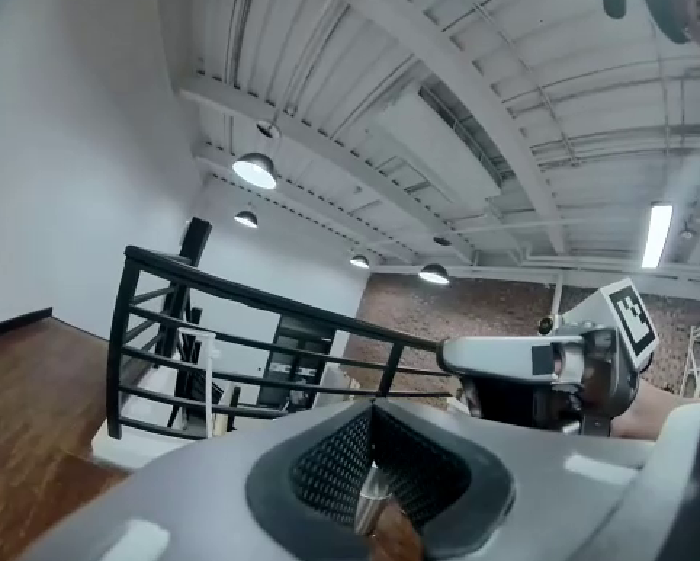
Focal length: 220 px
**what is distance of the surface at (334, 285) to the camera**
Its depth is about 674.2 cm.

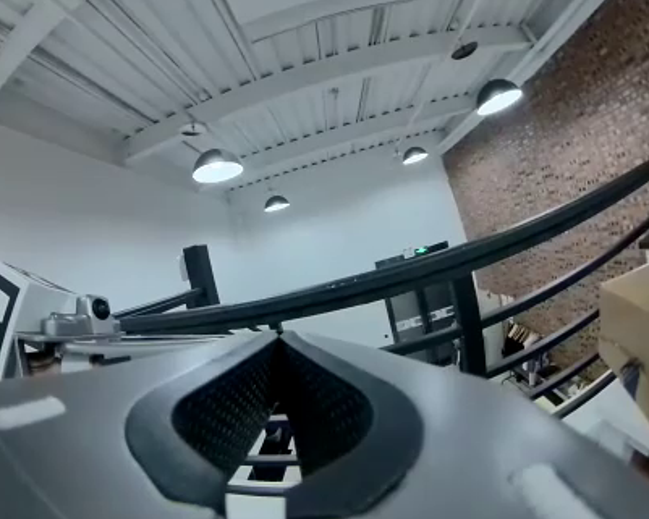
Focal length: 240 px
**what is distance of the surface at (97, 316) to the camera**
Its depth is about 13.9 cm.

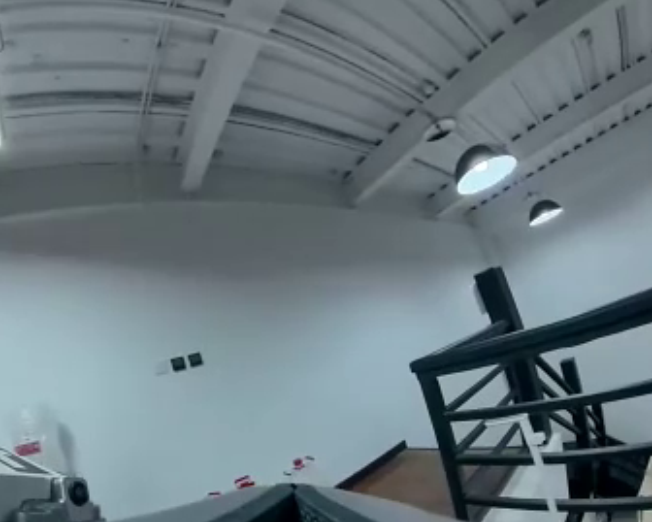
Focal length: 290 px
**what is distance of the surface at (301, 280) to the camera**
Its depth is about 259.6 cm.

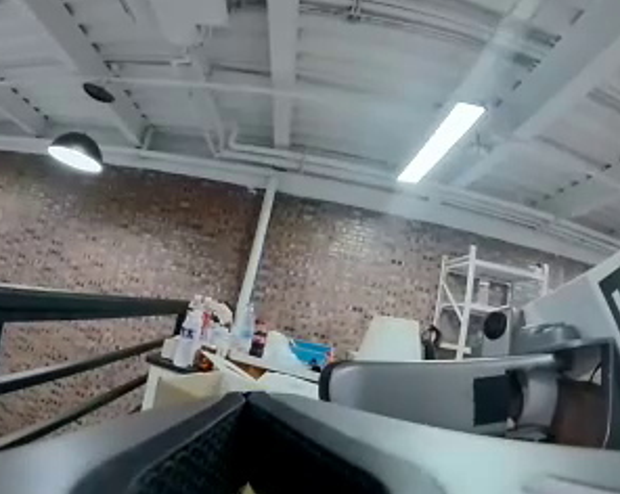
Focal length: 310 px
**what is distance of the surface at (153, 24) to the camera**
Its depth is about 169.5 cm.

